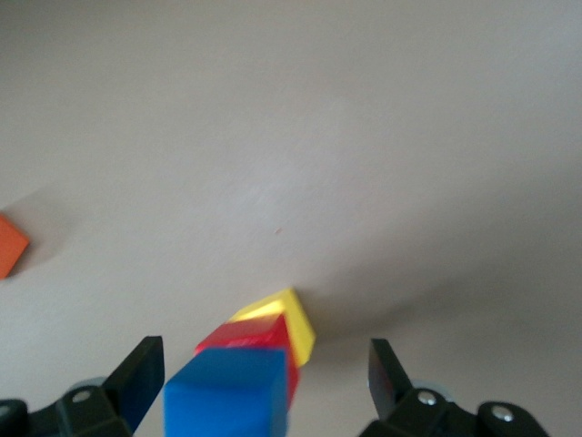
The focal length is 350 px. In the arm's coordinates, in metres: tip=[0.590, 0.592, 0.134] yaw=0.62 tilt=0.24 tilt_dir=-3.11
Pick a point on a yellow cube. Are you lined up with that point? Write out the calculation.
Yellow cube: at (284, 302)
Spot straight below the gripper: (311, 292)
Offset right in the picture ~ -0.017 m
Offset up in the picture ~ -0.003 m
Picture right, in the arm's axes = (cos(yaw), sin(yaw)) = (cos(0.62), sin(0.62)) = (0.814, 0.581)
Picture up, in the arm's axes = (-sin(yaw), cos(yaw)) = (-0.581, 0.814)
Move = offset right * picture right + offset up * picture up = -0.017 * (0.814, 0.581) + (-0.003) * (-0.581, 0.814) = (-0.012, -0.012) m
Target = tip + move = (0.590, 0.592) + (-0.012, -0.012) = (0.578, 0.580) m
Length of the move = sqrt((-0.012)**2 + (-0.012)**2) = 0.017 m
Lined up (within 0.02 m)? 0.017 < 0.02, so yes
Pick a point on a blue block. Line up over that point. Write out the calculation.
Blue block: at (229, 393)
Spot straight below the gripper: (311, 292)
Offset right in the picture ~ -0.011 m
Offset up in the picture ~ -0.012 m
Picture right, in the arm's axes = (cos(yaw), sin(yaw)) = (cos(0.62), sin(0.62)) = (0.814, 0.581)
Picture up, in the arm's axes = (-sin(yaw), cos(yaw)) = (-0.581, 0.814)
Move = offset right * picture right + offset up * picture up = -0.011 * (0.814, 0.581) + (-0.012) * (-0.581, 0.814) = (-0.002, -0.016) m
Target = tip + move = (0.590, 0.592) + (-0.002, -0.016) = (0.588, 0.576) m
Length of the move = sqrt((-0.002)**2 + (-0.016)**2) = 0.016 m
Lined up already (within 0.02 m)? 0.016 < 0.02, so yes
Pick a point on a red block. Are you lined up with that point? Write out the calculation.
Red block: at (265, 331)
Spot straight below the gripper: (311, 292)
Offset right in the picture ~ -0.015 m
Offset up in the picture ~ -0.008 m
Picture right, in the arm's axes = (cos(yaw), sin(yaw)) = (cos(0.62), sin(0.62)) = (0.814, 0.581)
Picture up, in the arm's axes = (-sin(yaw), cos(yaw)) = (-0.581, 0.814)
Move = offset right * picture right + offset up * picture up = -0.015 * (0.814, 0.581) + (-0.008) * (-0.581, 0.814) = (-0.008, -0.015) m
Target = tip + move = (0.590, 0.592) + (-0.008, -0.015) = (0.582, 0.577) m
Length of the move = sqrt((-0.008)**2 + (-0.015)**2) = 0.017 m
Lined up (within 0.02 m)? 0.017 < 0.02, so yes
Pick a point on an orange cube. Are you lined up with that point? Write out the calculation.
Orange cube: at (13, 240)
Spot straight below the gripper: (311, 292)
Offset right in the picture ~ -0.285 m
Offset up in the picture ~ 0.045 m
Picture right, in the arm's axes = (cos(yaw), sin(yaw)) = (cos(0.62), sin(0.62)) = (0.814, 0.581)
Picture up, in the arm's axes = (-sin(yaw), cos(yaw)) = (-0.581, 0.814)
Move = offset right * picture right + offset up * picture up = -0.285 * (0.814, 0.581) + 0.045 * (-0.581, 0.814) = (-0.258, -0.129) m
Target = tip + move = (0.590, 0.592) + (-0.258, -0.129) = (0.332, 0.463) m
Length of the move = sqrt((-0.258)**2 + (-0.129)**2) = 0.288 m
Lined up (within 0.02 m)? 0.288 >= 0.02, so no
